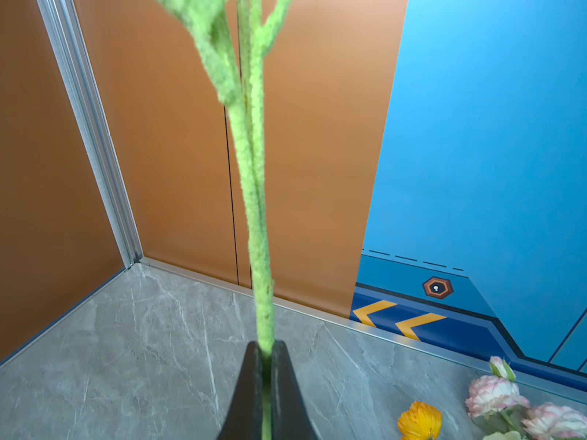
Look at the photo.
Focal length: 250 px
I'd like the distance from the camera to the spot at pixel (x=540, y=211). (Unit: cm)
About 38.5 cm

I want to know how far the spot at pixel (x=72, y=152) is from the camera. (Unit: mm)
About 499 mm

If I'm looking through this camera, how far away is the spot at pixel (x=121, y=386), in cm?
About 38.9 cm

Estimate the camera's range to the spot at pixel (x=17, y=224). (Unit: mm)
About 426 mm

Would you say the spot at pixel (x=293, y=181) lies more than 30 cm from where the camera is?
Yep

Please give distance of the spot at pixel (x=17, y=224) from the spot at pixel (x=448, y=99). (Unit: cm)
About 76.8 cm

